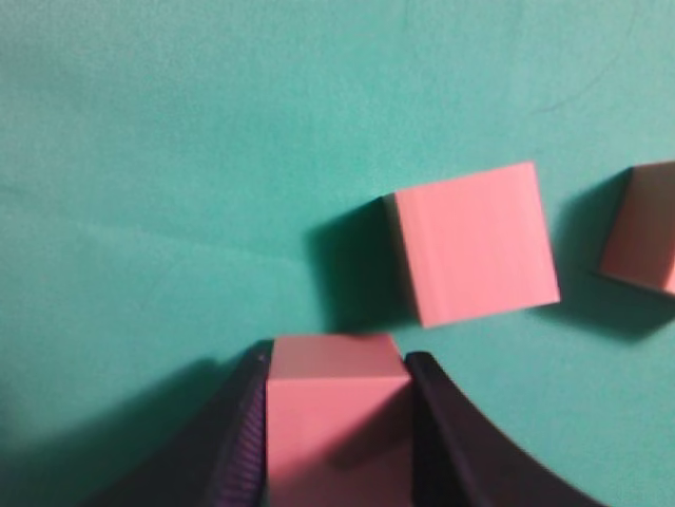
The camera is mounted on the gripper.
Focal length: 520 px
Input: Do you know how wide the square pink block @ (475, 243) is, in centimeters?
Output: 3.1 cm
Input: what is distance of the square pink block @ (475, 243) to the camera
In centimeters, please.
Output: 11.0 cm
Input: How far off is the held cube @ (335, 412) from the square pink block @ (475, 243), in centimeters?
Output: 4.5 cm
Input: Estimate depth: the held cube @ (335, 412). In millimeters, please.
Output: 102 mm
